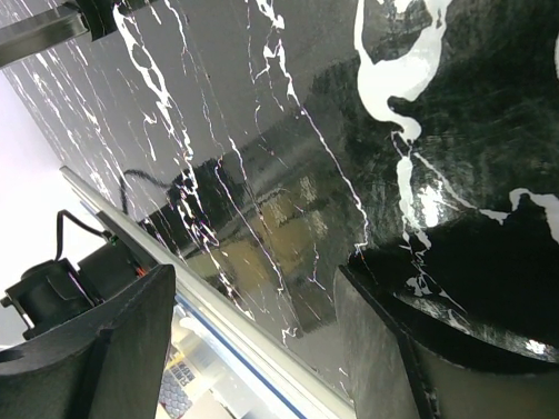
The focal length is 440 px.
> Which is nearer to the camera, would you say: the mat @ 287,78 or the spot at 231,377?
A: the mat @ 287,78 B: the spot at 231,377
A
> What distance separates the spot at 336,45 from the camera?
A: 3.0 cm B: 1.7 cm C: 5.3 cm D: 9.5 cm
D
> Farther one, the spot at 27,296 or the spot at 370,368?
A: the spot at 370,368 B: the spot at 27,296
B
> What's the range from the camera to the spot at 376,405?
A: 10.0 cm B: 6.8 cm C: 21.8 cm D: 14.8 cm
A
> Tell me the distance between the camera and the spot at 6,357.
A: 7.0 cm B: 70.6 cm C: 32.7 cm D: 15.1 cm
A
